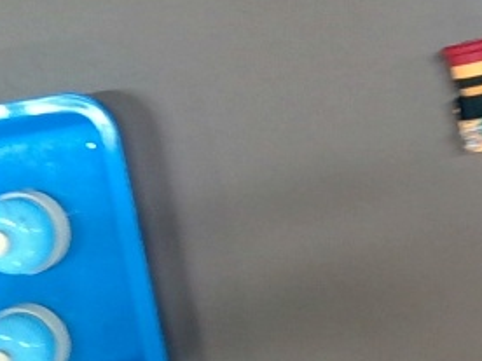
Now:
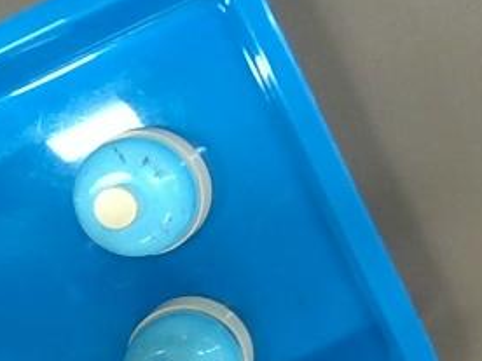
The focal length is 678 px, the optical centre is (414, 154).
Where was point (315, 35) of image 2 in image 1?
[156, 165]
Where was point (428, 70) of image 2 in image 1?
[221, 206]
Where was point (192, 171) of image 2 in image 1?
[56, 229]
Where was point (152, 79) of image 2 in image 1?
[49, 163]
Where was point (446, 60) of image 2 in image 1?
[234, 203]
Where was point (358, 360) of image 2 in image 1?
out of view
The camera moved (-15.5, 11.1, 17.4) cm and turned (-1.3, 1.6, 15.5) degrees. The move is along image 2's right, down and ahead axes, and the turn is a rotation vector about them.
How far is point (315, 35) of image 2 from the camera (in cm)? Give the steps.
Same point in image 1: (156, 165)
Lens distortion: small
Corrected for the turn = (156, 165) rotated by (1.3, -1.6, -15.5) degrees = (145, 222)
Disparity in y = 222 - 35 = 187 px
Pixels from centre = 222 - 154 = 68 px
Depth = (focal length * move down - pixels from centre * move ahead) / disparity = (678 * 11.1 - 68 * 17.4) / 187 = (7525.8 - 1183.2) / 187 = 6342.6 / 187 = 33.9 cm
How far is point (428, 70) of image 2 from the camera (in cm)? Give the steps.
Same point in image 1: (221, 206)
Lens distortion: small
Corrected for the turn = (221, 206) rotated by (1.3, -1.6, -15.5) degrees = (220, 244)
Disparity in x = 220 - 428 = -208 px
Pixels from centre = 220 - 414 = -194 px
Depth = (focal length * move right - pixels from centre * move ahead) / disparity = (678 * (-15.5) - (-194) * 17.4) / (-208) = (-10509 - (-3375.6)) / (-208) = -7133.4 / (-208) = 34.3 cm
